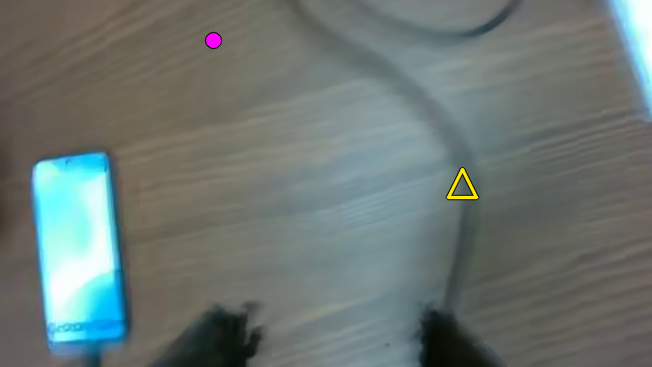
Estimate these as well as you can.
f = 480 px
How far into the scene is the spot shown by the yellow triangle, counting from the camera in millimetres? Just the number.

353

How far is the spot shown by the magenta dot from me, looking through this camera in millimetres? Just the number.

390

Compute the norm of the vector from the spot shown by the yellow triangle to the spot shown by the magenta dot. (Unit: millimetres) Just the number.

230

